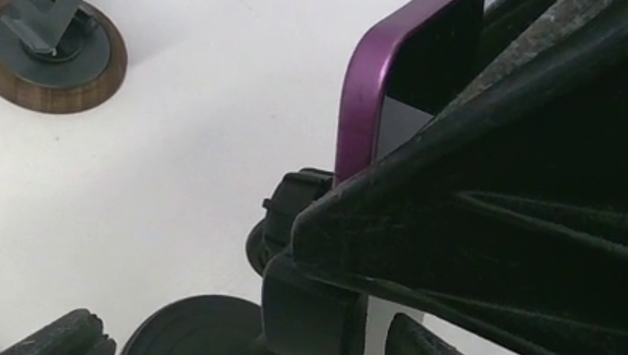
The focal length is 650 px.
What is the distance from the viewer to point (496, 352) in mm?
426

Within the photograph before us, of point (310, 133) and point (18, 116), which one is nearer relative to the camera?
point (18, 116)

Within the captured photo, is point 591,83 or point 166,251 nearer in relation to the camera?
point 591,83

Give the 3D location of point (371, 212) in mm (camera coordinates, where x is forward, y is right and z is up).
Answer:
(118, 10, -7)

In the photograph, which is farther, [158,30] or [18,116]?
[158,30]

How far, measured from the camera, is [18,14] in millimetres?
348

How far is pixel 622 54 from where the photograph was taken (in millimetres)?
88

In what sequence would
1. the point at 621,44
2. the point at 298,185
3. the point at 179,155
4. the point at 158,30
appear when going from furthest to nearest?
the point at 158,30
the point at 179,155
the point at 298,185
the point at 621,44

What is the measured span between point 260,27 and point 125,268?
222 millimetres

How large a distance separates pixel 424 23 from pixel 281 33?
379mm

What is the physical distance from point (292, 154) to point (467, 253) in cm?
33.2

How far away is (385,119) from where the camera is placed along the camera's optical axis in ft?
0.399

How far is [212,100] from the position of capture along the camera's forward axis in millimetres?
437

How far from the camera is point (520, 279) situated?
0.110 m

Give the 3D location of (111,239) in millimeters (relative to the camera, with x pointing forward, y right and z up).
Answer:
(355, -113, -35)

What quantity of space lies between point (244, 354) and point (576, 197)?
0.257m

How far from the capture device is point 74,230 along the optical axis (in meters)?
0.349

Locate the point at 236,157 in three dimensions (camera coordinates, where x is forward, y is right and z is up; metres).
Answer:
(0.422, -0.051, 0.012)

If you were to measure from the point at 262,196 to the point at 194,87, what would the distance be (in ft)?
0.290

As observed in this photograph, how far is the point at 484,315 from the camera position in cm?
11.4

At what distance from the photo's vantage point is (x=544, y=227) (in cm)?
10.3

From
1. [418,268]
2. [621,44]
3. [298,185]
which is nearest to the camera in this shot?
[621,44]

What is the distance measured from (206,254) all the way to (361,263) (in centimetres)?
26.3
